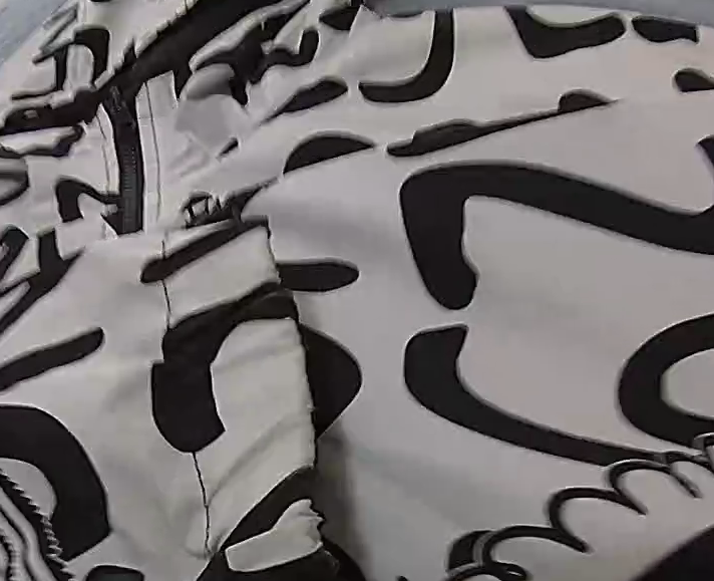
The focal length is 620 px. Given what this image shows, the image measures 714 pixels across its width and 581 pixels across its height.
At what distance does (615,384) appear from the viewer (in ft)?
0.474

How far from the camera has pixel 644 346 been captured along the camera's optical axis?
0.149m

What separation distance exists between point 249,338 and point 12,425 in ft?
0.253

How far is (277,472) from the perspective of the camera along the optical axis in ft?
0.414

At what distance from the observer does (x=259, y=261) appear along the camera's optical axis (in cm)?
17.2

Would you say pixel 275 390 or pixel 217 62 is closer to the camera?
pixel 275 390

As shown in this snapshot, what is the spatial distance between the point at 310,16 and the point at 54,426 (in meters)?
0.233

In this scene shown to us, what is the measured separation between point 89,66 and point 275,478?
302 millimetres

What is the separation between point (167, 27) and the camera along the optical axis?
32.0 cm

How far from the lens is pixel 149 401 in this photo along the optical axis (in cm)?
14.9

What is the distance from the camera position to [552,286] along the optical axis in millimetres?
166

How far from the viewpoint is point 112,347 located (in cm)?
16.4

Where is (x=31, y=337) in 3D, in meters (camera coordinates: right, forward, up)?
(-0.105, 0.180, -0.013)

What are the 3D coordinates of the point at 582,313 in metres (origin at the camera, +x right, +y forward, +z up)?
(0.061, 0.159, -0.004)

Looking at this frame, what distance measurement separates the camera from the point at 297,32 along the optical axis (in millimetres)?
285

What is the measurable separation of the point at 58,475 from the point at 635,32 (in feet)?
0.899

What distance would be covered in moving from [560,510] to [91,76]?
325 mm

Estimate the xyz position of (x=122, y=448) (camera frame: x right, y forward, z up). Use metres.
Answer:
(-0.058, 0.143, -0.039)

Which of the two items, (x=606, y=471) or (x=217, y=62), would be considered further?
(x=217, y=62)

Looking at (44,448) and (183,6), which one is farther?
(183,6)

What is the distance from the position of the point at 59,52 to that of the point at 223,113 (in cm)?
17.1
